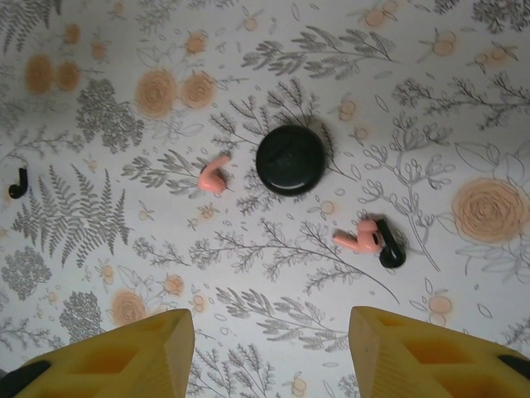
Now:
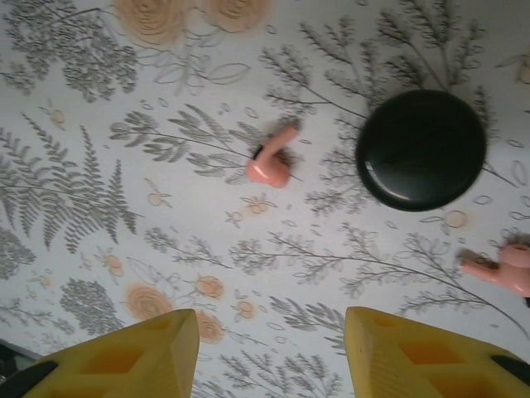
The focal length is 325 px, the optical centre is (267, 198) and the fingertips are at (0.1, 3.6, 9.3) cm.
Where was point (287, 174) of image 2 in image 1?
[223, 186]
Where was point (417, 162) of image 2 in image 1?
[285, 161]
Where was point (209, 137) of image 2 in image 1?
[180, 168]
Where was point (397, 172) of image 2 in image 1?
[275, 170]
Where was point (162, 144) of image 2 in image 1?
[152, 176]
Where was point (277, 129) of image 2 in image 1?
[218, 158]
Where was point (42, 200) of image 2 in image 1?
[68, 225]
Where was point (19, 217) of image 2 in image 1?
[49, 241]
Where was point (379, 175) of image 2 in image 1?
[267, 174]
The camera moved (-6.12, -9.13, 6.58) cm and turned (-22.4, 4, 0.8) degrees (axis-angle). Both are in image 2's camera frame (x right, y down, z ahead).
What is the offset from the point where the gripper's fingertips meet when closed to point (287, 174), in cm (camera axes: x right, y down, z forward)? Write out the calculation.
In image 1: (223, 186)
Lens distortion: small
Corrected for the turn = (223, 186) rotated by (22.4, -4, -0.8) degrees = (193, 50)
Parallax in y = 50 - 174 = -124 px
Pixels from centre = 50 - 198 = -148 px
Depth = (focal length * move down - pixels from centre * move ahead) / parallax = (325 * (-9.13) - (-148) * 6.58) / (-124) = (-2967.25 - (-973.84)) / (-124) = -1993.41 / (-124) = 16.1 cm
Right of the camera = (x - centre x) * depth / focal length = (287 - 267) * 16.1 / 325 = 1.0 cm
Down from the camera = (y - centre y) * depth / focal length = (174 - 198) * 16.1 / 325 = -1.2 cm
From the fingertips = (right, down, depth) - fingertips = (1.0, -1.2, 16.1) - (0.1, 3.6, 9.3) = (0.9, -4.8, 6.8) cm
Would closing now pinch that exact spot? no
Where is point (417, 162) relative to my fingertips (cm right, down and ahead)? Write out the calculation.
In image 1: (285, 161)
Lens distortion: small
Corrected for the turn = (285, 161) rotated by (22.4, -4, -0.8) degrees = (261, 19)
Parallax in x = 261 - 417 = -156 px
Pixels from centre = 261 - 267 = -6 px
Depth = (focal length * move right - pixels from centre * move ahead) / parallax = (325 * (-6.12) - (-6) * 6.58) / (-156) = (-1989 - (-39.48)) / (-156) = -1949.52 / (-156) = 12.5 cm
Right of the camera = (x - centre x) * depth / focal length = (417 - 267) * 12.5 / 325 = 5.8 cm
Down from the camera = (y - centre y) * depth / focal length = (162 - 198) * 12.5 / 325 = -1.4 cm
From the fingertips = (right, down, depth) - fingertips = (5.8, -1.4, 12.5) - (0.1, 3.6, 9.3) = (5.7, -5.0, 3.2) cm
Would closing now pinch that exact spot? no
